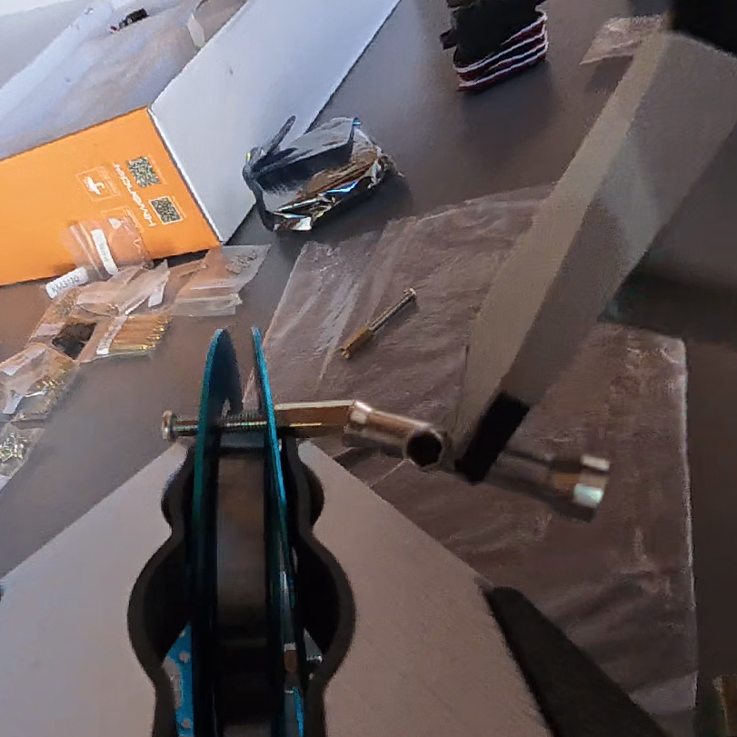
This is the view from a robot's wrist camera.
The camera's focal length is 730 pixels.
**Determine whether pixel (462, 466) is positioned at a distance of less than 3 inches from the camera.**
nope

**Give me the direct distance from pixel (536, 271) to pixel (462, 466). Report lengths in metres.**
0.033 metres

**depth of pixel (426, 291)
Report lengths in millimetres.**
346 millimetres

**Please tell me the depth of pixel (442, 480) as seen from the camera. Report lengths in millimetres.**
261 millimetres

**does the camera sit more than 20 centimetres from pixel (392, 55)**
yep

